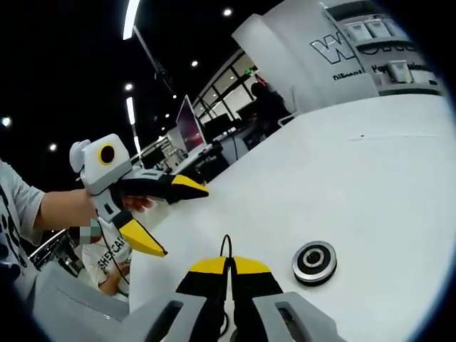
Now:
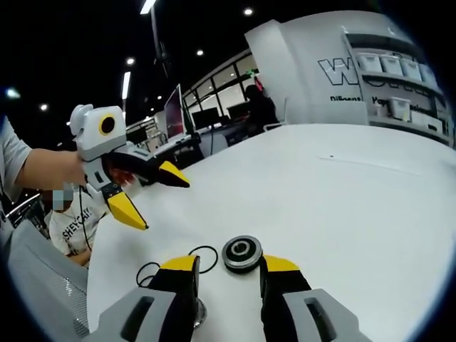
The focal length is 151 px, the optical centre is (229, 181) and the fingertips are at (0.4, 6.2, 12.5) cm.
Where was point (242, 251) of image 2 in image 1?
[316, 261]
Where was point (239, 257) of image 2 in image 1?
[314, 269]
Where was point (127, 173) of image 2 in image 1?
[142, 198]
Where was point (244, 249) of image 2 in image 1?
[318, 258]
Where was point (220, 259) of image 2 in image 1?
[290, 272]
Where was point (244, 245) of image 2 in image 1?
[317, 254]
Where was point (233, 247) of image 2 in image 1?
[305, 257]
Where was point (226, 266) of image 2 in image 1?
[298, 280]
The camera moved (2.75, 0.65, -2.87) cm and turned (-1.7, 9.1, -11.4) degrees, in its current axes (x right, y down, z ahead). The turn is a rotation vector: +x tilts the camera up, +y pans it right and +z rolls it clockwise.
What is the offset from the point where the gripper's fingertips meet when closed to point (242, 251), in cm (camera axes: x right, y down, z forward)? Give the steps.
Match in image 1: (316, 261)
Lens distortion: too large to triangulate
Estimated depth ≈ 14.0 cm
Right of the camera ≈ 1.3 cm
Down from the camera ≈ 7.0 cm
Offset = (right, down, depth) - fingertips = (1.3, 7.0, 14.0) - (0.4, 6.2, 12.5) = (0.9, 0.8, 1.5) cm
Between the fingers? maybe
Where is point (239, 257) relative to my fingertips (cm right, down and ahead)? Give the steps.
Match in image 1: (314, 269)
Lens distortion: too large to triangulate
Estimated depth ≈ 13.6 cm
Right of the camera ≈ 1.0 cm
Down from the camera ≈ 7.6 cm
Offset = (right, down, depth) - fingertips = (1.0, 7.6, 13.6) - (0.4, 6.2, 12.5) = (0.6, 1.4, 1.1) cm
Between the fingers? maybe
